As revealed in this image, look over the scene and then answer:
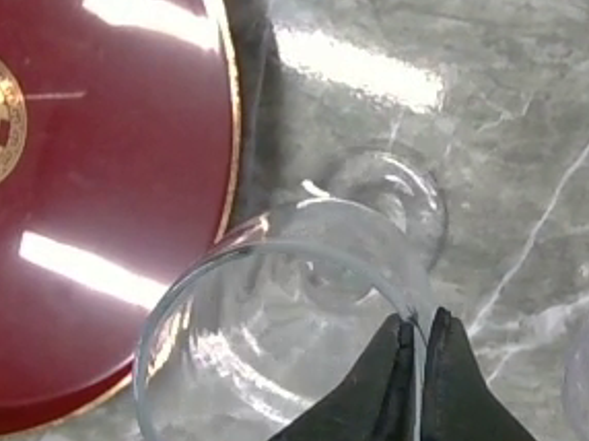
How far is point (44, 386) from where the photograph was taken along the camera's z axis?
0.418 metres

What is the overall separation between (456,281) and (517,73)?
0.094 m

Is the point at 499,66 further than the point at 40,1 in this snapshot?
No

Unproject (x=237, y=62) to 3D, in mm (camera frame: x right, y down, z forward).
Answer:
(-24, -70, 375)

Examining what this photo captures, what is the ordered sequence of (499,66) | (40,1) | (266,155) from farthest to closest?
1. (40,1)
2. (266,155)
3. (499,66)

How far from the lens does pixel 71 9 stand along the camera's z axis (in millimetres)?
395

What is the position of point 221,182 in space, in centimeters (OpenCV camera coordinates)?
(-3.1, -1.7, 37.7)

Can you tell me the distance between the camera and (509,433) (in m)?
0.086

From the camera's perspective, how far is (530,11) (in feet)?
1.079

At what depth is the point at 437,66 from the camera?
0.344 m

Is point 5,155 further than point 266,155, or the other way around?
point 5,155

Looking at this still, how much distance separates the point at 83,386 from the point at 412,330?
307mm

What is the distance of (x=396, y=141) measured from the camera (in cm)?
35.4

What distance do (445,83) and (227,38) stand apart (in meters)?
0.092

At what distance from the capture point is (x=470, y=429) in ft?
0.289

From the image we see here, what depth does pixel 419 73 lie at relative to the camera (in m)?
0.347

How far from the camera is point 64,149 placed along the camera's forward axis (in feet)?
1.323

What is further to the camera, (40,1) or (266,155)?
(40,1)

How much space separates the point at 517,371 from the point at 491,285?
0.040 metres

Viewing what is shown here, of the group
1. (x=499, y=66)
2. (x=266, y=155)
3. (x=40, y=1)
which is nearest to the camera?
(x=499, y=66)

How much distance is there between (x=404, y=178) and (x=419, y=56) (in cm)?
5.3

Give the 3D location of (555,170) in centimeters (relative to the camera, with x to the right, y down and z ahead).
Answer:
(11.0, -2.2, 33.1)

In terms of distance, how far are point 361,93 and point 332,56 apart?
2.1 centimetres
